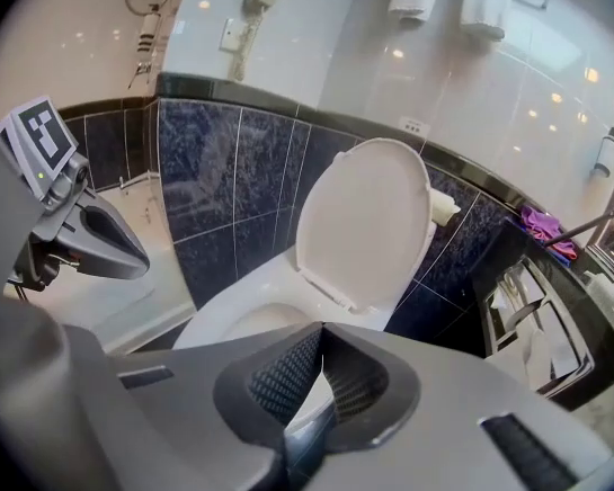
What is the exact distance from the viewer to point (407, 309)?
0.665 meters

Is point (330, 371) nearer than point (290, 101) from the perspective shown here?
Yes

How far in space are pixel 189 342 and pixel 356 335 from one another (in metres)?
0.407

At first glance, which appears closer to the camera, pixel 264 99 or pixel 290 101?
pixel 264 99

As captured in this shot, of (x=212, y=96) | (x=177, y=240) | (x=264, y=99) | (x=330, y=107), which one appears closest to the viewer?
(x=212, y=96)

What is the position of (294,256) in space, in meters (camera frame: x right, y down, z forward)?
(-0.046, 0.040, 0.629)

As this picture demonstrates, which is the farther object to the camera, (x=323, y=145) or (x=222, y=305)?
(x=323, y=145)

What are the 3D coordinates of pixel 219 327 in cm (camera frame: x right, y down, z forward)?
(-22.2, 20.4, 38.8)

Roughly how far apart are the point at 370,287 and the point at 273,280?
0.280 meters

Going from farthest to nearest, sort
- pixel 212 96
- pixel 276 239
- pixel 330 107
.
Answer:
pixel 276 239
pixel 330 107
pixel 212 96

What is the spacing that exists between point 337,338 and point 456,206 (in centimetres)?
55.4

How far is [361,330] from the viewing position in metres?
0.094

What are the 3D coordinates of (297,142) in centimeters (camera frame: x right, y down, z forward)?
(-4.5, -43.8, 65.6)

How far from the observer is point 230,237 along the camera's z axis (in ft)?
2.207

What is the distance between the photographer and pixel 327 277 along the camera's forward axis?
515 mm

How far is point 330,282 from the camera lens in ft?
1.676

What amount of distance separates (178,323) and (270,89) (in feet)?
3.314

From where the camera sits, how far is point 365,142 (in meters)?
0.375

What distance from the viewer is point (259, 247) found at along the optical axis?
2.823 feet

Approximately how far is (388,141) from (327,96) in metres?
0.428

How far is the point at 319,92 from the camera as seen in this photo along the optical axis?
0.554m

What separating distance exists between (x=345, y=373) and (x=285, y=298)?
1.389 feet

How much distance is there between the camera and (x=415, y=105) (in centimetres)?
38.2
